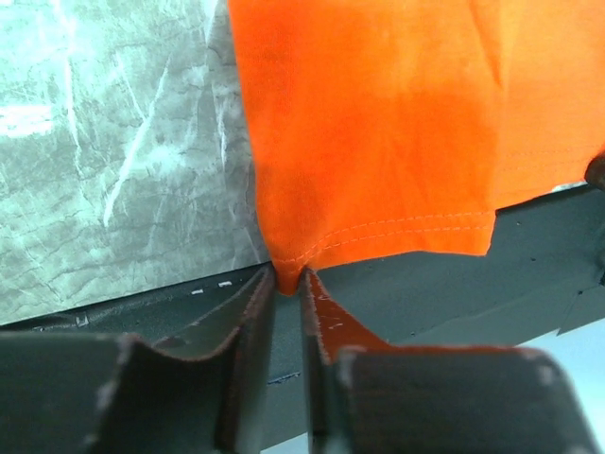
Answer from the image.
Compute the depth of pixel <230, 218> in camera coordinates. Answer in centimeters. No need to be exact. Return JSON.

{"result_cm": 14}

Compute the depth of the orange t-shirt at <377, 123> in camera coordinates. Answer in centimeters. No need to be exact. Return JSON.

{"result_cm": 13}

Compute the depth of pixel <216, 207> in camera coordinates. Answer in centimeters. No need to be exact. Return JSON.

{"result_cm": 13}

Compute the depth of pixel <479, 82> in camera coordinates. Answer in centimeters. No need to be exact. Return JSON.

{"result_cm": 13}

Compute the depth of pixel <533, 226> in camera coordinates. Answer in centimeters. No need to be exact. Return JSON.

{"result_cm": 20}

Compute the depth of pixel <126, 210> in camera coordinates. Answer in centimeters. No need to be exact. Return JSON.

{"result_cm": 12}

